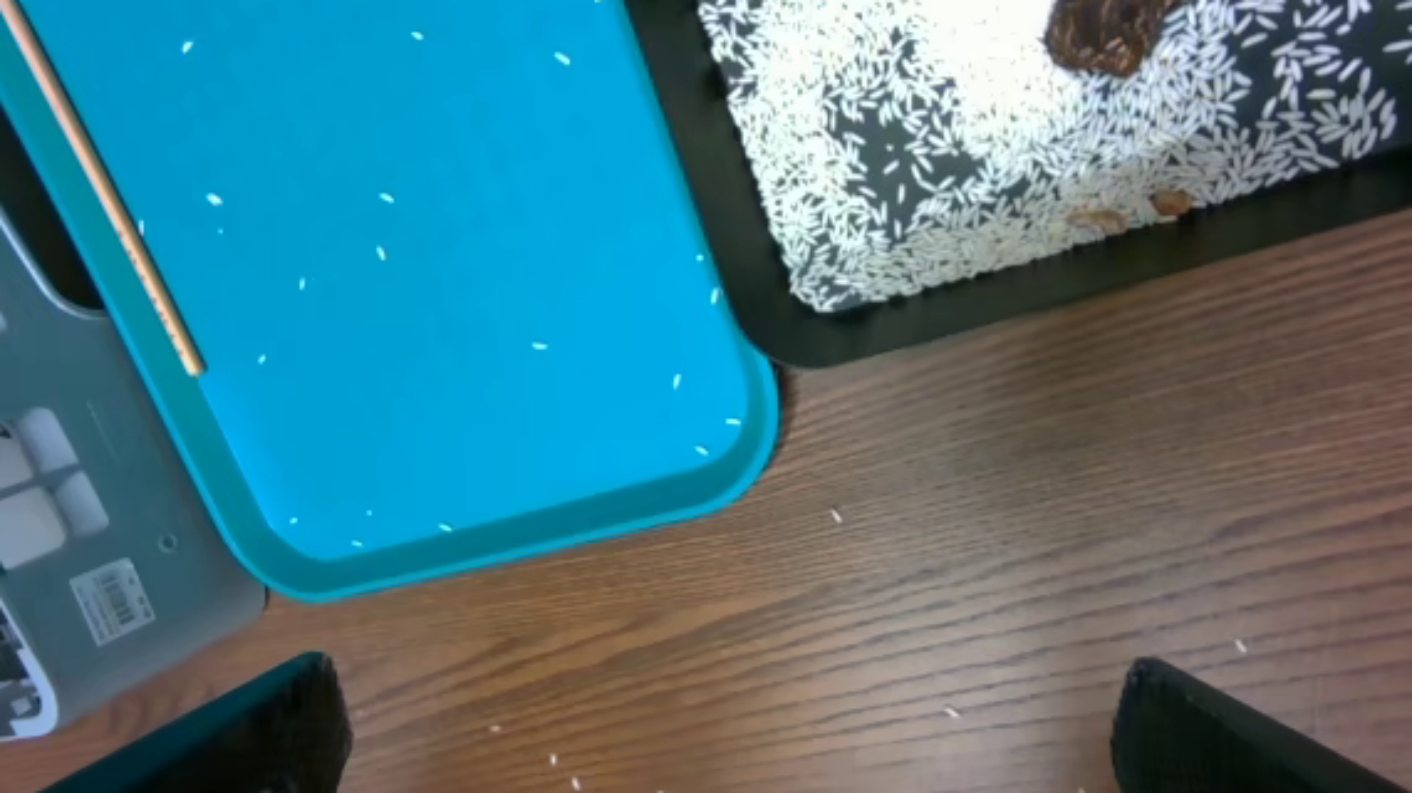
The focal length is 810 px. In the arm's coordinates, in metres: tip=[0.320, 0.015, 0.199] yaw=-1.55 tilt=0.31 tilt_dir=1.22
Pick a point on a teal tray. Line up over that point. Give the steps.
Teal tray: pixel (481, 395)
Where the gripper would land: (892, 341)
Gap right in the image ≈ -0.171 m
Gap up in the image ≈ -0.039 m
Image right, in the arm's axes = (cos(yaw), sin(yaw)) = (cos(-1.55), sin(-1.55)) = (0.021, -1.000)
Image up, in the arm's axes = (-sin(yaw), cos(yaw)) = (1.000, 0.021)
Move = gap right × image right + gap up × image up = -0.171 × (0.021, -1.000) + (-0.039) × (1.000, 0.021) = (-0.043, 0.170) m
Target = tip + move = (0.320, 0.015) + (-0.043, 0.170) = (0.277, 0.185) m
Length of the move = √((-0.043)² + 0.170²) = 0.175 m
Lined up already (within 0.02 m)? 0.175 ≥ 0.02, so no
